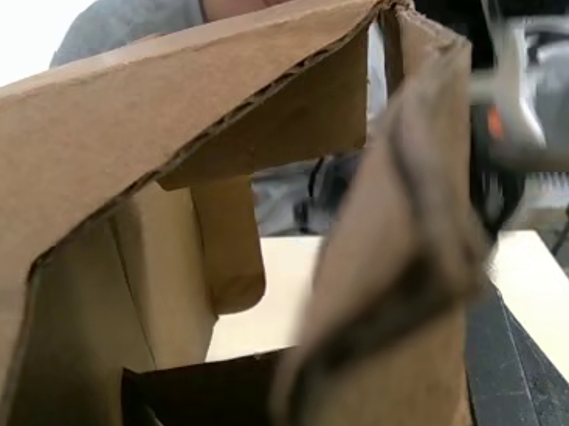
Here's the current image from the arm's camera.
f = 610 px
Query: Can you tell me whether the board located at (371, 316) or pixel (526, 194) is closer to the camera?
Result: board located at (371, 316)
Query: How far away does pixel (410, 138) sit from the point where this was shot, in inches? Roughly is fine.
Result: 2
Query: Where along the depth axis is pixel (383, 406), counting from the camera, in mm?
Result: 55
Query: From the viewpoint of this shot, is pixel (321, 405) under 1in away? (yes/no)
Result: no
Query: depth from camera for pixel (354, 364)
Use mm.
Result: 52
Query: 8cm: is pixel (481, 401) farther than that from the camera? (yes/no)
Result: no
